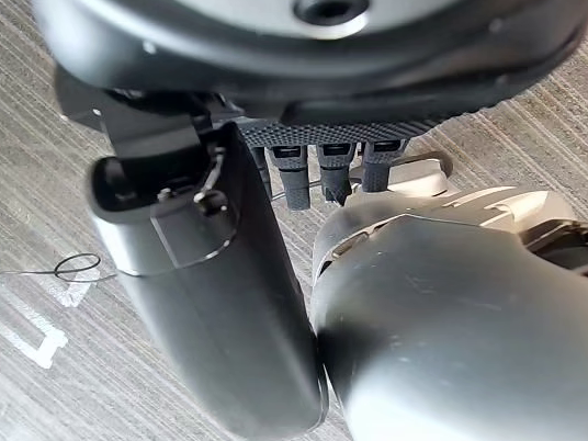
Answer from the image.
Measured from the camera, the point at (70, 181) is 0.679m away.
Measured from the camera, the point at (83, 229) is 0.702m away.
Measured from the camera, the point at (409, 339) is 0.069m away.
